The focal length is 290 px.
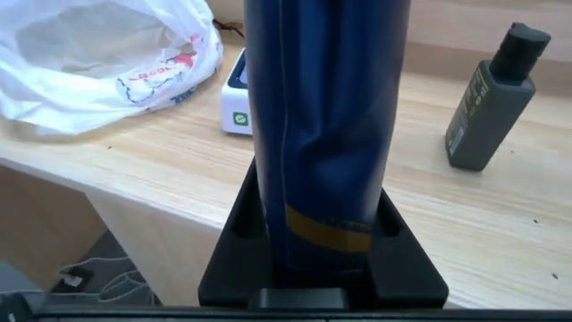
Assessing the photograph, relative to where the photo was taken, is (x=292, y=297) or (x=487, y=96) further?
(x=487, y=96)

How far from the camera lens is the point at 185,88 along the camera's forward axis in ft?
1.35

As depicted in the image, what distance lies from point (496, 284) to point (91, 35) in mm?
669

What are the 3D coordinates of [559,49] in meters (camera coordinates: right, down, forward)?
(0.479, -0.197, 0.510)

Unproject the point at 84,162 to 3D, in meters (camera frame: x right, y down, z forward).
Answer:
(-0.231, 0.000, 0.336)

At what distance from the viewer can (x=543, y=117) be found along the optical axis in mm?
392

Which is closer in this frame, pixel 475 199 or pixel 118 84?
pixel 475 199

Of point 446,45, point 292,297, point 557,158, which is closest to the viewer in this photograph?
point 292,297

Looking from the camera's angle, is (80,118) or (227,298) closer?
(227,298)

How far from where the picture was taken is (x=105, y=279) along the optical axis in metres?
1.21

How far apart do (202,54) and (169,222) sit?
271 mm

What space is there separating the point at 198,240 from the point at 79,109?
23.7cm

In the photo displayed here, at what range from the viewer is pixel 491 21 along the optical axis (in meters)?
0.52

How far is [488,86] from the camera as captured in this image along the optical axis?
267mm

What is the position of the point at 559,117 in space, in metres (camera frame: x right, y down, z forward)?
(0.371, -0.060, 0.393)

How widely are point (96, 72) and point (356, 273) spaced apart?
1.878 feet

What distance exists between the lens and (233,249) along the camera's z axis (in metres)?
0.08

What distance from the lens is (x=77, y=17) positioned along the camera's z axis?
48.9cm

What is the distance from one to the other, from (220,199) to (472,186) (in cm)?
26.5

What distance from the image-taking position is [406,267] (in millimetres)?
71

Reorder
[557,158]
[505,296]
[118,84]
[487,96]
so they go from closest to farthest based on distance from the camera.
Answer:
[505,296]
[487,96]
[557,158]
[118,84]

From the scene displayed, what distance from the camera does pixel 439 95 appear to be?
43.8 centimetres

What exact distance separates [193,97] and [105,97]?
0.11 metres
